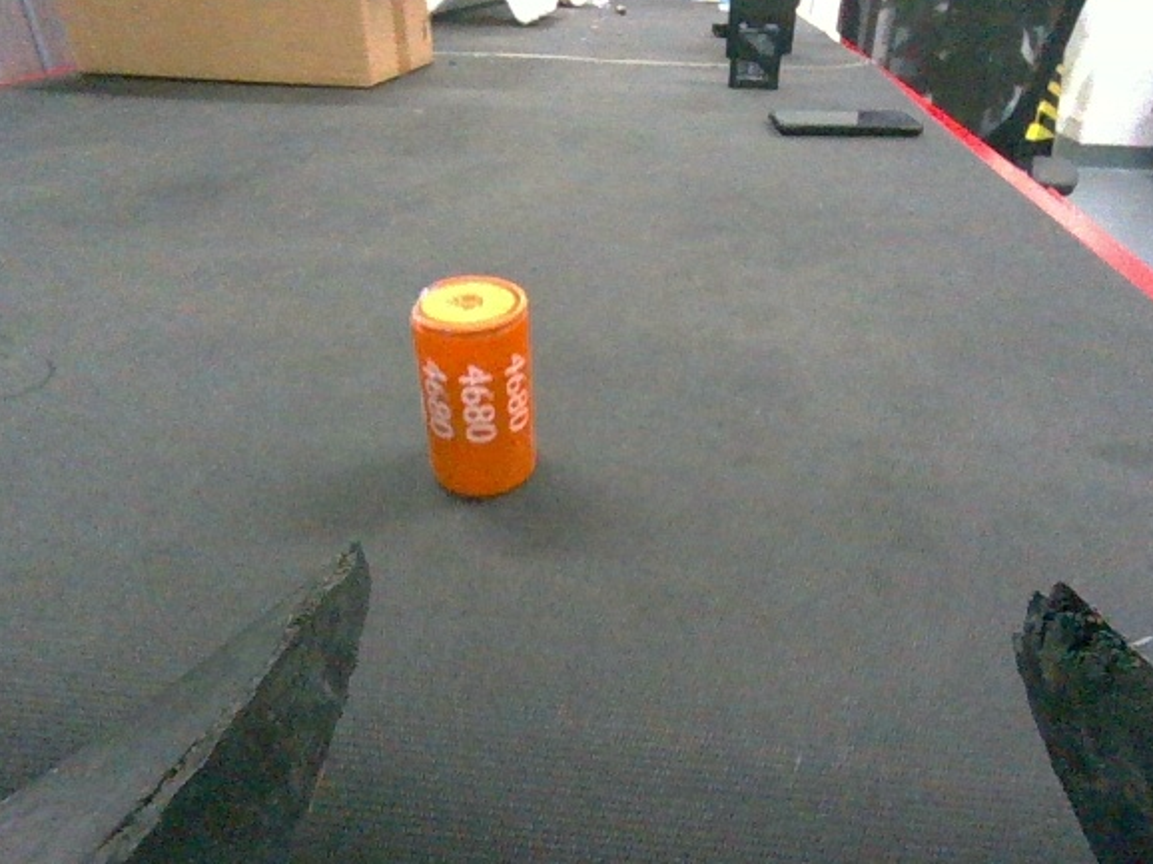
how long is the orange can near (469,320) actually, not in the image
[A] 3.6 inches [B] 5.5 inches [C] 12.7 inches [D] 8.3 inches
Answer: A
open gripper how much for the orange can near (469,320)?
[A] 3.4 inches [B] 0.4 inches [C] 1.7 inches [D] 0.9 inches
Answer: C
